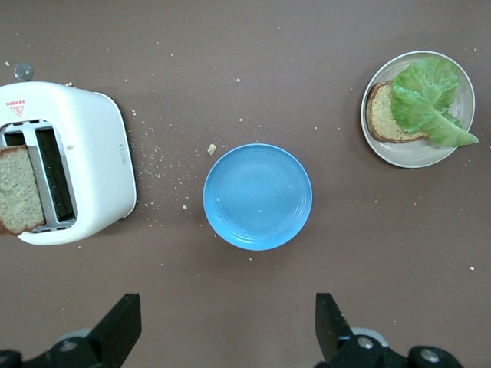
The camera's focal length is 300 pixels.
Which way should the gripper move sideways to bump into the white toaster, right or left, from the camera's view? left
If the camera had to face away from the white toaster, which way would it rotate, right or left? right
